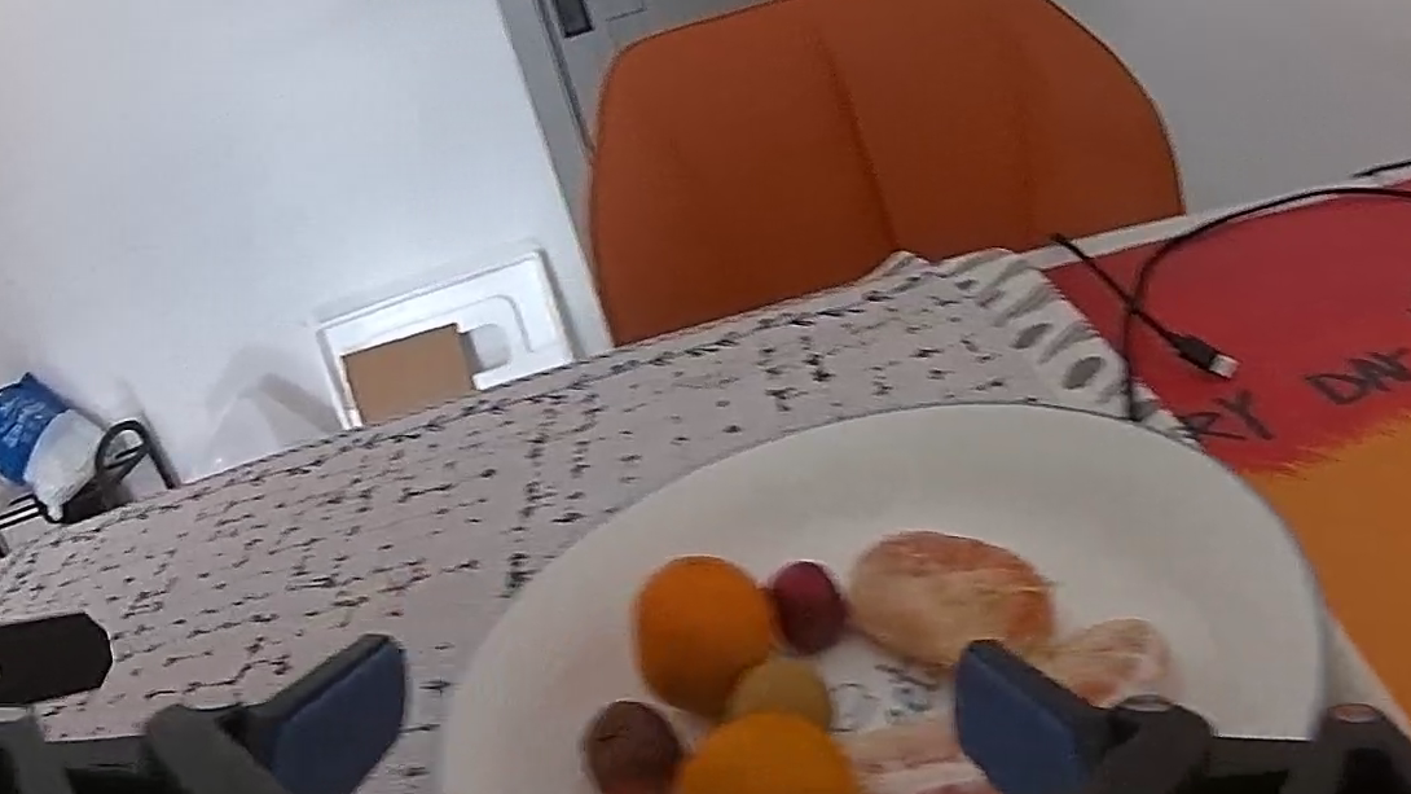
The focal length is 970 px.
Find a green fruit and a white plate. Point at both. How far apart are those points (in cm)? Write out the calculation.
Green fruit: at (781, 691), depth ≈ 21.6 cm
White plate: at (1166, 496), depth ≈ 22.4 cm
Difference across the image ≈ 11.0 cm
Depth difference = 22.4 - 21.6 = 0.8 cm
Straight-line distance = √(difference across the image² + depth difference²) = √(11.0² + 0.8²) = 11.0 cm
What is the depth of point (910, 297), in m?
0.468
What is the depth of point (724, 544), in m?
0.285
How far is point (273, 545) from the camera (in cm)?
43.2
